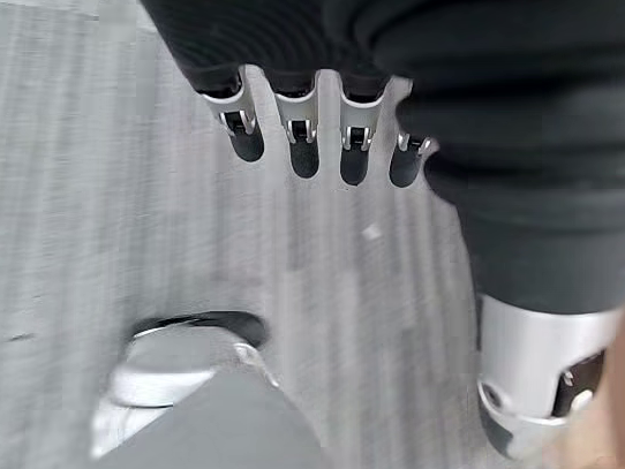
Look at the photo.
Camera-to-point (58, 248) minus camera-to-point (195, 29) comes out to 42.0cm.
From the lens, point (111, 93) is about 57.8cm away.
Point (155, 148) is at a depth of 57.5cm.
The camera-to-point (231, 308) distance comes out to 53.8cm.
